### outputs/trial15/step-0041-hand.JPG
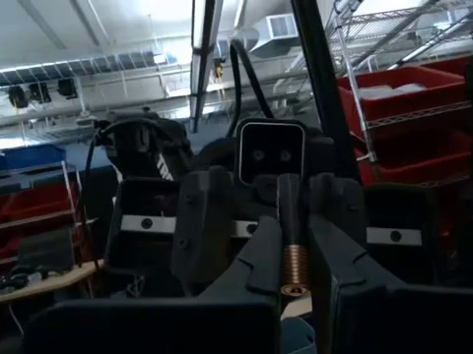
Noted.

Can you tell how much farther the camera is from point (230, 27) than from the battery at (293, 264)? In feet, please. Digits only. 11.6
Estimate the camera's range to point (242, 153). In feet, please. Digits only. 0.7
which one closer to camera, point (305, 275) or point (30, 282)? point (305, 275)
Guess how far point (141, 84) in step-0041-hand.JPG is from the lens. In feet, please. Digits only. 13.4
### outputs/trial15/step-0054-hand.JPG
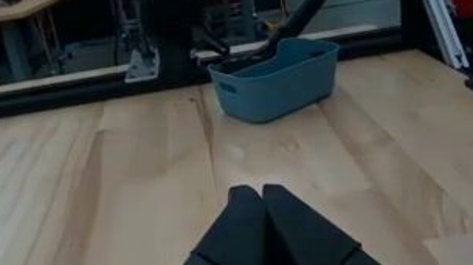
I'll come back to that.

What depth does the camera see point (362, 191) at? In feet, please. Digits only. 1.4
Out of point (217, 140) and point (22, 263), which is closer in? point (22, 263)
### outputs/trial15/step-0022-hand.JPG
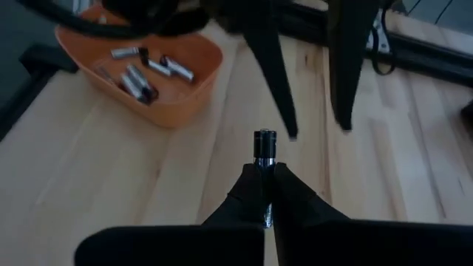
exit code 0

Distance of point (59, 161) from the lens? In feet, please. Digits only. 0.7
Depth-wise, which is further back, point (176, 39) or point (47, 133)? point (176, 39)
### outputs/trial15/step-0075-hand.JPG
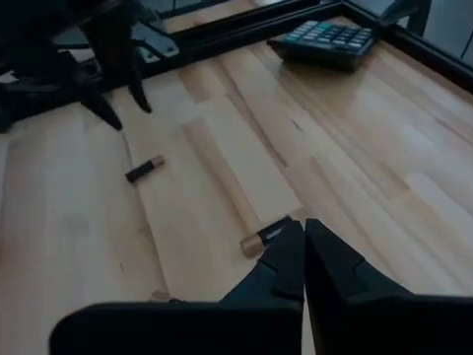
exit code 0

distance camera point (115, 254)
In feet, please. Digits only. 1.0
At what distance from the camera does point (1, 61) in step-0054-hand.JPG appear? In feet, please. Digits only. 9.4
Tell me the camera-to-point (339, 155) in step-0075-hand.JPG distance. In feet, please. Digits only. 1.1
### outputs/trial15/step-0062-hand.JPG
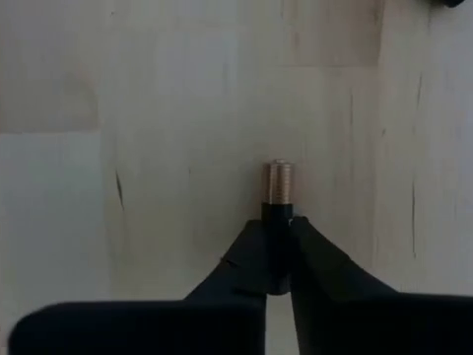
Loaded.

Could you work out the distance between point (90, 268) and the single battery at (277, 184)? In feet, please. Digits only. 0.2
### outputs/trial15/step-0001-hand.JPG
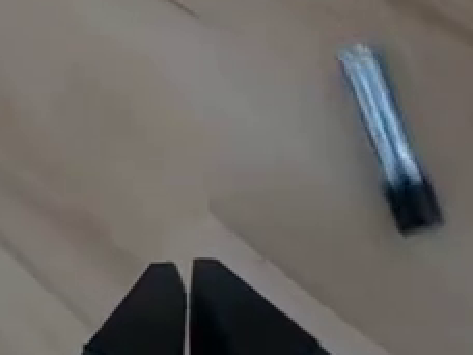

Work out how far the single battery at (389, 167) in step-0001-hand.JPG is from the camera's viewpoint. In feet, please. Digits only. 0.6
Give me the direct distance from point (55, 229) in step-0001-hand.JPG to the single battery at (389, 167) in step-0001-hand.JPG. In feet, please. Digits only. 0.3
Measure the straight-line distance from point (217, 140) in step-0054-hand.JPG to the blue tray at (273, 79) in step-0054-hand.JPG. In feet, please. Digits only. 0.3
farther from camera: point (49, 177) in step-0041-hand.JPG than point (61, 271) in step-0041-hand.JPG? yes
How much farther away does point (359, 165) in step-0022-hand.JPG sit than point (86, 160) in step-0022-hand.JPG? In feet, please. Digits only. 0.2
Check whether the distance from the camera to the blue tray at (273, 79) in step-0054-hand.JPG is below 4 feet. yes
